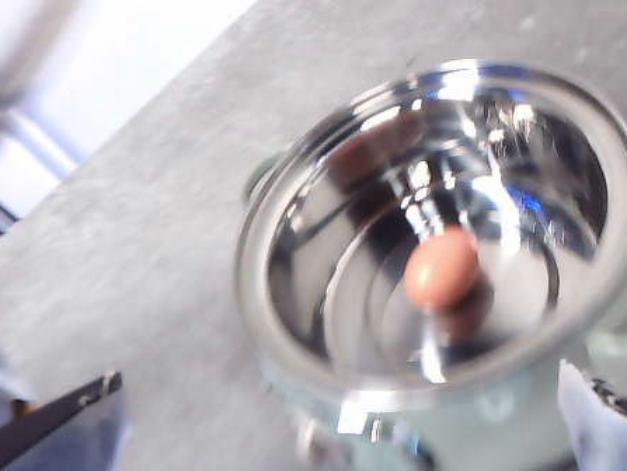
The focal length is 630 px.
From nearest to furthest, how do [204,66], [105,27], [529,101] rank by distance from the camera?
[529,101]
[204,66]
[105,27]

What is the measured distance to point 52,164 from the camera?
58.96 inches

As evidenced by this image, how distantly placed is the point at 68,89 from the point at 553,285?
4.273ft

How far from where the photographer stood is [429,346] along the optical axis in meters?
0.416

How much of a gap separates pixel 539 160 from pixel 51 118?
130.2 centimetres

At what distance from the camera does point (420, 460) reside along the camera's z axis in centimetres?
31.7

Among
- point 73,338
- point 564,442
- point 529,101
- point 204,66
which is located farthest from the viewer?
point 204,66

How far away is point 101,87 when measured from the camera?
147.8 cm

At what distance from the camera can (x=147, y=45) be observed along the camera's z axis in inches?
58.16

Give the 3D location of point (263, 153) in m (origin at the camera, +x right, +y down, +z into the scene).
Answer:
(-0.054, -0.089, 0.695)

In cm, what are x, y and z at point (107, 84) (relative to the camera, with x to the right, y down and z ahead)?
(-46.3, -33.9, 148.1)

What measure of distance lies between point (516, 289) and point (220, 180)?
0.381 metres

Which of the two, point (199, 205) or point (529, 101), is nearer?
point (529, 101)

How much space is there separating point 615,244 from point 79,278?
56.7 cm

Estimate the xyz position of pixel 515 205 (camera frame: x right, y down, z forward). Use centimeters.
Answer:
(13.9, -2.1, 43.0)

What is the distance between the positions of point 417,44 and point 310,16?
0.198m

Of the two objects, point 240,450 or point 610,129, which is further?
point 240,450

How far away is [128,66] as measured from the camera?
148.1cm

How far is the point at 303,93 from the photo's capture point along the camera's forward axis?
73.3cm

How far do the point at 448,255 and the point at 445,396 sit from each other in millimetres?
120

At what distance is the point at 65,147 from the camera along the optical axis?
4.921 ft

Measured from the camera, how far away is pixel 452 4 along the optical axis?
713mm

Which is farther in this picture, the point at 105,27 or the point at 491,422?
the point at 105,27
